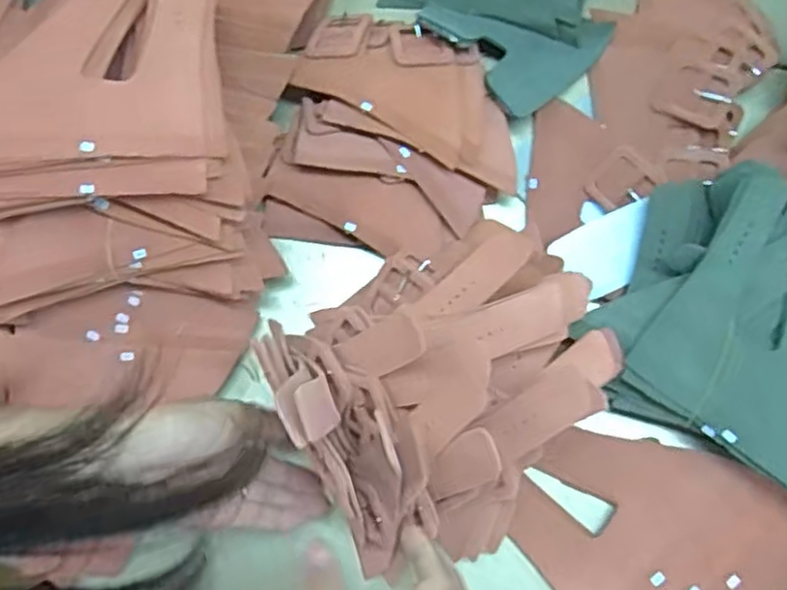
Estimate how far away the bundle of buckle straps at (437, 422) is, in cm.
46.6
